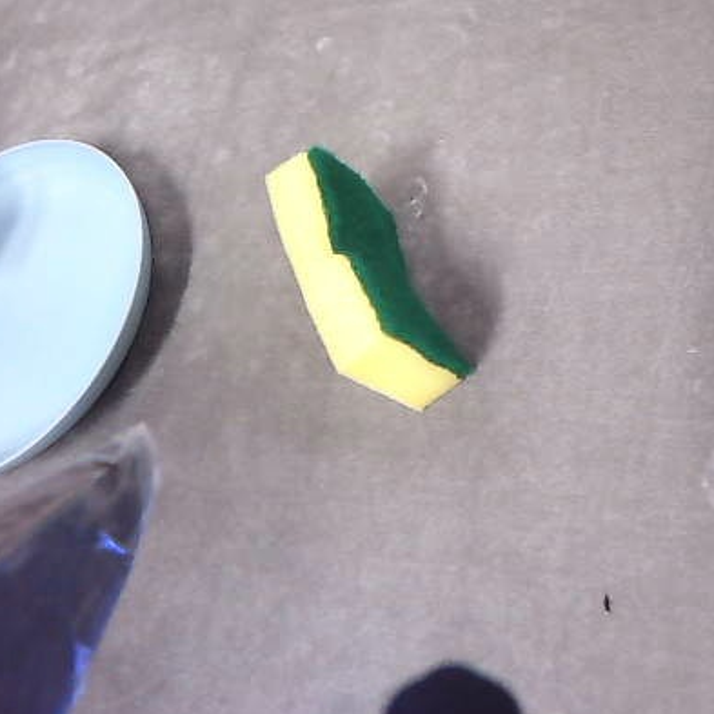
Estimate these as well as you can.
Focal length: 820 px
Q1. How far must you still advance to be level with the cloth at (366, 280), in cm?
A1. 18 cm

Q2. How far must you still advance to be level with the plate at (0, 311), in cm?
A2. 31 cm

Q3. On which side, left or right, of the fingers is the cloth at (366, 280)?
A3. Left

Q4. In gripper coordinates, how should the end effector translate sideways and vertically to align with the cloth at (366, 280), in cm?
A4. Left 3 cm, down 3 cm

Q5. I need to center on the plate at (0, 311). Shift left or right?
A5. Left

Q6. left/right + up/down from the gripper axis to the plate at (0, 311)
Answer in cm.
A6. Left 24 cm, down 10 cm

